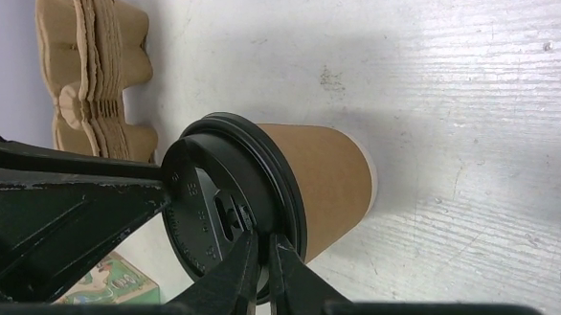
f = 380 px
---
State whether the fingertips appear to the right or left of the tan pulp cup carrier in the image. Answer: right
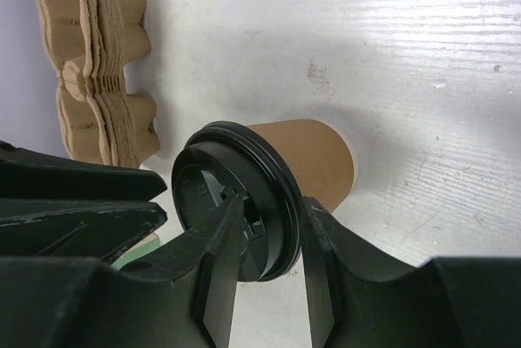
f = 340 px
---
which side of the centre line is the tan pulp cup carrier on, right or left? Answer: left
